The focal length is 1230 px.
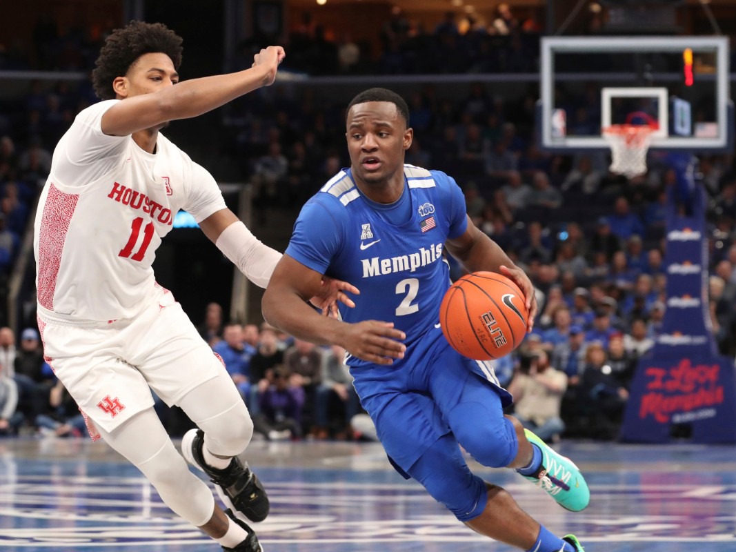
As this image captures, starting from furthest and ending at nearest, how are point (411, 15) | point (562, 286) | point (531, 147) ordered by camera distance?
point (411, 15)
point (531, 147)
point (562, 286)

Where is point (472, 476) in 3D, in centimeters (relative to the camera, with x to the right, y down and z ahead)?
(47, 89, 549)

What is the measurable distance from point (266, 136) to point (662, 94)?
11.4 m

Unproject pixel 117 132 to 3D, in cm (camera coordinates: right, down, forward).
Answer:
(-109, -62, 534)

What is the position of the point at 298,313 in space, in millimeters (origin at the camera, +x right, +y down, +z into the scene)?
(-296, 160, 5239)

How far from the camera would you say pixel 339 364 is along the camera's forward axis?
16.0 meters

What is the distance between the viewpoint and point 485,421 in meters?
5.31

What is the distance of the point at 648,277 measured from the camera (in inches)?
672

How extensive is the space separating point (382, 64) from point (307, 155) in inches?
153

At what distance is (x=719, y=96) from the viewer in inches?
561

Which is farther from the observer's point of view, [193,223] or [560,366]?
[193,223]

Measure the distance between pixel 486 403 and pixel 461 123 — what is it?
19.2 meters

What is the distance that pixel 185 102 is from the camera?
16.6 ft

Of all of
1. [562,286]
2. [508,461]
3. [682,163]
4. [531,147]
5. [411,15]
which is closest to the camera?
[508,461]

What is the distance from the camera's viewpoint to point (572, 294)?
57.2ft

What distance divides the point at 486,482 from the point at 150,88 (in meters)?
2.39

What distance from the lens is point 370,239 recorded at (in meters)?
5.54

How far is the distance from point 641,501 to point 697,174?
6.69 m

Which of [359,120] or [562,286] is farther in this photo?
[562,286]

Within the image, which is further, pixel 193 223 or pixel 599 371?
pixel 193 223

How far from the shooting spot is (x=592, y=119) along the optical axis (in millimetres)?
19388

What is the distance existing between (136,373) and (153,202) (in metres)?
0.81

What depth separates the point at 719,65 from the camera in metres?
14.3
